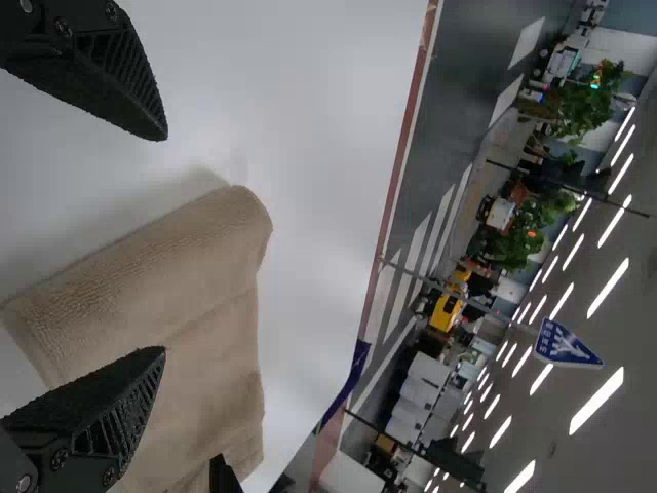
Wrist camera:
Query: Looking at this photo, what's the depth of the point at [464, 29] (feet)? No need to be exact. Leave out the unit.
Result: 11
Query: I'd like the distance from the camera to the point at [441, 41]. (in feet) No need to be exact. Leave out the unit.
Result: 10
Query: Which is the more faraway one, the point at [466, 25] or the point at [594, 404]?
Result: point at [594, 404]
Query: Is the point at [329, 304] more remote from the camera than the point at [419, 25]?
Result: Yep.
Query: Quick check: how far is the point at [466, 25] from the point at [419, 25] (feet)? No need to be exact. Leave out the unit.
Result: 11
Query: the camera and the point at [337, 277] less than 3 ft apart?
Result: Yep.
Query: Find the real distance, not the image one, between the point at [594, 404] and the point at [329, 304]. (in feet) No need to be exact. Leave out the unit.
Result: 18
